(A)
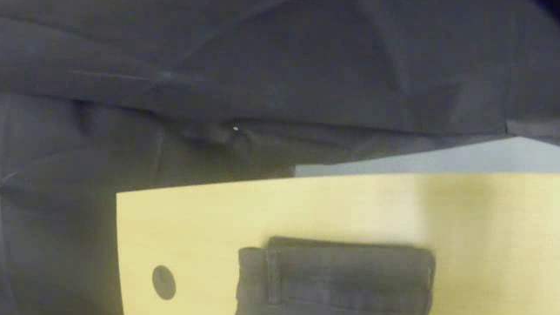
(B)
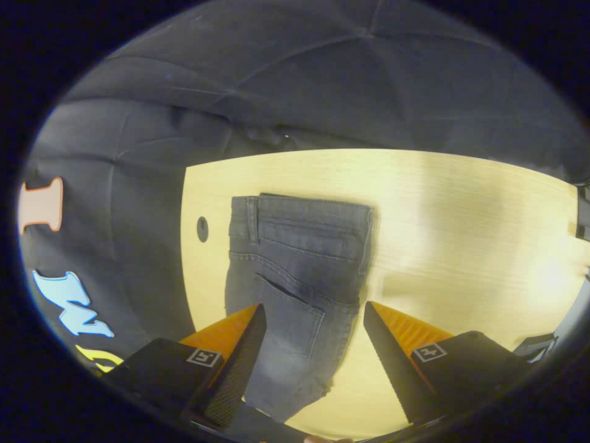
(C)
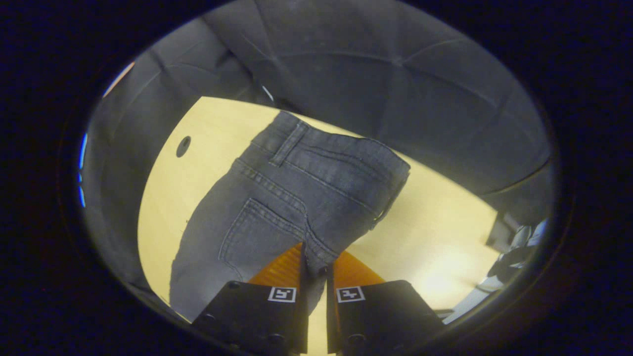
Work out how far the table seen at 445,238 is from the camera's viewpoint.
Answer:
13.1 centimetres.
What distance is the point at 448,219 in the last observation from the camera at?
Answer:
13.4 centimetres.
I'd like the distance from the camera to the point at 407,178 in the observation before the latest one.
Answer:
16.5 centimetres.
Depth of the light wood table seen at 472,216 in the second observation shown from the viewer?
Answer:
12.8 centimetres.
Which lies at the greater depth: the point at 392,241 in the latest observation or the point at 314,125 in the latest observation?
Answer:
The point at 314,125 in the latest observation.
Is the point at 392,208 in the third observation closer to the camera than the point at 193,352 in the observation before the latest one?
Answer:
No.
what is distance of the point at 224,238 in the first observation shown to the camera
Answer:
30.3 centimetres.
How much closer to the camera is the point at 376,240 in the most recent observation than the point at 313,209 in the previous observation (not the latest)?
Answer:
4.8 centimetres.
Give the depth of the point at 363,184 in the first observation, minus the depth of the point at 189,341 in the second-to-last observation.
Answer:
16.8 centimetres.
